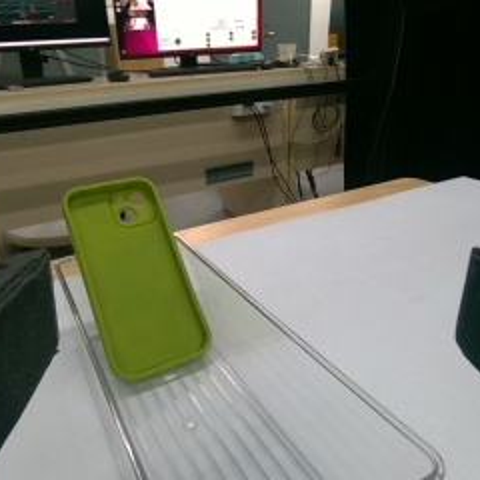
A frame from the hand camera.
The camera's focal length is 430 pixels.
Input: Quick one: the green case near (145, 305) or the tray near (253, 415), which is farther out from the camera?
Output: green case
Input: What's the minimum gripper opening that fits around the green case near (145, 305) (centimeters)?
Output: 7.4
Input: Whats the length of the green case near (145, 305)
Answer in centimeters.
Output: 15.3
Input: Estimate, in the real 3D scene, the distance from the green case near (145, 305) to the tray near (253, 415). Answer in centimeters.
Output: 10.9
